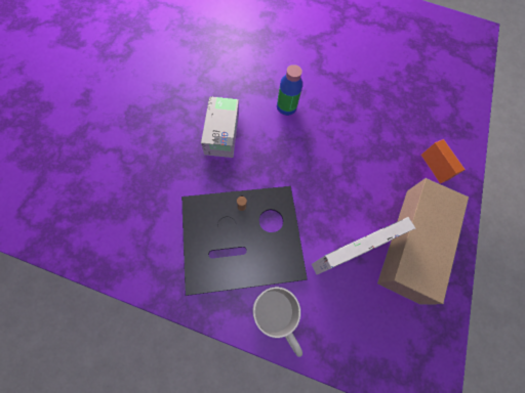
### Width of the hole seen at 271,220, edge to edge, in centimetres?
approximately 5 centimeters

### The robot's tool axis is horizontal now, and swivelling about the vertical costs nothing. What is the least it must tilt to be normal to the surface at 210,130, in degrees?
approximately 90°

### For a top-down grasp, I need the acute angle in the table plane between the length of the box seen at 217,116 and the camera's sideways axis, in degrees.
approximately 85°

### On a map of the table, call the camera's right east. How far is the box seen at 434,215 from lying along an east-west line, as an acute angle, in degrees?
approximately 64°

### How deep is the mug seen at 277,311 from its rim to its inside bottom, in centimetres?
approximately 7 centimeters

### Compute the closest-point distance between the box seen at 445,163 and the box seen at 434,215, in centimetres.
approximately 5 centimeters

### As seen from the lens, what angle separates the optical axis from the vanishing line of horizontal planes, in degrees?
approximately 69°

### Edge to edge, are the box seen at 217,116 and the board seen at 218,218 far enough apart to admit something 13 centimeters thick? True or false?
false

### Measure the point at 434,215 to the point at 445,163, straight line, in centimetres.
approximately 14 centimeters

